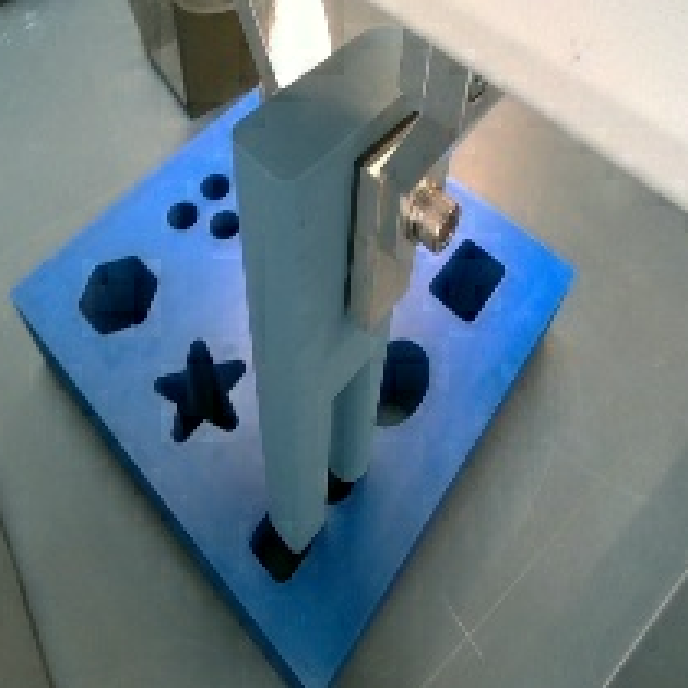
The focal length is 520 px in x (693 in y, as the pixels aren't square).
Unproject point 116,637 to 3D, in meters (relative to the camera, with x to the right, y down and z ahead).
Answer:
(-0.113, 0.109, 0.243)

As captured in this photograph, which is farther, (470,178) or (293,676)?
(470,178)

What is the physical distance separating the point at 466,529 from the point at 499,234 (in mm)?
132

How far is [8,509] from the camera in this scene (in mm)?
267

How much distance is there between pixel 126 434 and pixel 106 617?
7.3cm

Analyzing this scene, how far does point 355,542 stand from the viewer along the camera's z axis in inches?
8.82

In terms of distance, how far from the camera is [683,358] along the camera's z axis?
0.348 meters

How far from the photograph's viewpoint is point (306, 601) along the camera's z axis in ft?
0.693

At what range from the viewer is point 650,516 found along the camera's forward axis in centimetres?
29.5

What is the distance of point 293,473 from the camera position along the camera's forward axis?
0.184 meters

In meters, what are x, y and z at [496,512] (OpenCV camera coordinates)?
(0.084, 0.071, 0.289)

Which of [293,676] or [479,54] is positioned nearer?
[479,54]

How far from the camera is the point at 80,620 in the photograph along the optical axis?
0.245 meters

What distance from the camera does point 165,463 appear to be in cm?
23.4

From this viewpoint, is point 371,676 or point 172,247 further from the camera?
point 172,247

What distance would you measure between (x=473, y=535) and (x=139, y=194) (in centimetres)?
24.8

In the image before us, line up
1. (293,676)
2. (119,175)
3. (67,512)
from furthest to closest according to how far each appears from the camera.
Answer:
(119,175)
(67,512)
(293,676)

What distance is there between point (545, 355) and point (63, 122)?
1.301 ft

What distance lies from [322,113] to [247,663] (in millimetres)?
205

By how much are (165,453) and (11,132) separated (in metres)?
0.304

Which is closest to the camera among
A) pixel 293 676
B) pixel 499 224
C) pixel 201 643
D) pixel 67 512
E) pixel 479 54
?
pixel 479 54

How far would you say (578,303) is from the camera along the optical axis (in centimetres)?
36.3

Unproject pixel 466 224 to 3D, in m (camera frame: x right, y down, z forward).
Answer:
(0.074, -0.054, 0.318)
